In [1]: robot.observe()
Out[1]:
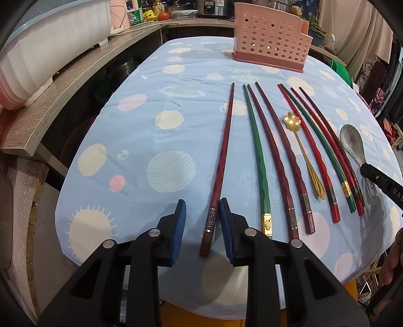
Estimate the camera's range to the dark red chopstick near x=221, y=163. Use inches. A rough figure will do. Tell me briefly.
I'd say 6 inches.
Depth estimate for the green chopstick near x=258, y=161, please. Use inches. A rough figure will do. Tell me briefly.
That's 6 inches.
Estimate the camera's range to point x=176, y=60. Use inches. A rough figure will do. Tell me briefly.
11 inches from the camera.
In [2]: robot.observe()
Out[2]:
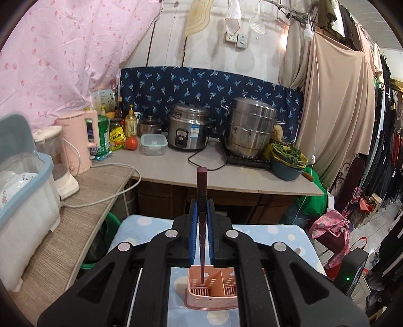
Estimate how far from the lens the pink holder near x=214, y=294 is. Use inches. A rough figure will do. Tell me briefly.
Close to 9 inches.
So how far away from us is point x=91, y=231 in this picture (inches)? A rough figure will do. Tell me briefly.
The depth is 12 inches.
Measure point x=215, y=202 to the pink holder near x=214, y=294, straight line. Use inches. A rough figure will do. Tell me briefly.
Approximately 23 inches.
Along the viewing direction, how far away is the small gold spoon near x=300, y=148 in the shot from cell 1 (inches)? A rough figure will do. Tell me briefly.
It's roughly 6 inches from the lens.
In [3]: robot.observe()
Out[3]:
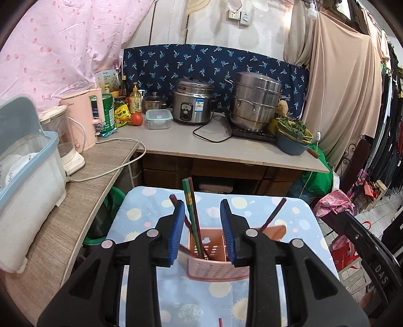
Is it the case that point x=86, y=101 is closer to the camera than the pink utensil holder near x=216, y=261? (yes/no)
No
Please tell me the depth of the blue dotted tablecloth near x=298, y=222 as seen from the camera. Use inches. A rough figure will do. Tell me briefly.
Somewhere near 17 inches.
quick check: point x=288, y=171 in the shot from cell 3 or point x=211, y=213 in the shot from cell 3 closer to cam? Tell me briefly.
The nearer one is point x=211, y=213 in the shot from cell 3.
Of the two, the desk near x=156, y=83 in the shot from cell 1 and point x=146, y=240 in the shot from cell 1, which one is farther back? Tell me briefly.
Probably the desk near x=156, y=83 in the shot from cell 1.
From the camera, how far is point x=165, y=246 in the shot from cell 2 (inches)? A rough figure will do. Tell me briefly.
I'd estimate 3 inches.
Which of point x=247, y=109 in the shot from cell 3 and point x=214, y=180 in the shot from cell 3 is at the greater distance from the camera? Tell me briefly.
Point x=214, y=180 in the shot from cell 3 is further.
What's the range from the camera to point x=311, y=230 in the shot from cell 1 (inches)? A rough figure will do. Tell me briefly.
About 4 inches from the camera.
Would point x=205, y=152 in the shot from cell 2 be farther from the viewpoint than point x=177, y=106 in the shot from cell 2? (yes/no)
Yes
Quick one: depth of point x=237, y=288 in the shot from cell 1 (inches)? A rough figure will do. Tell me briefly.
I'd estimate 4 inches.
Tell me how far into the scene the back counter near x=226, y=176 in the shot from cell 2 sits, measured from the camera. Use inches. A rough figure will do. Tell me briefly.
Around 29 inches.
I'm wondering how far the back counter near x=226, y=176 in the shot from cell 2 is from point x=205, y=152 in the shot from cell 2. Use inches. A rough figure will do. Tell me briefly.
~11 inches
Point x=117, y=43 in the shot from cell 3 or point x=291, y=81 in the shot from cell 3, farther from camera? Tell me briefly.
Point x=291, y=81 in the shot from cell 3 sits farther back.
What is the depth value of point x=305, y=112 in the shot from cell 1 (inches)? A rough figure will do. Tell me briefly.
Somewhere near 7 inches.
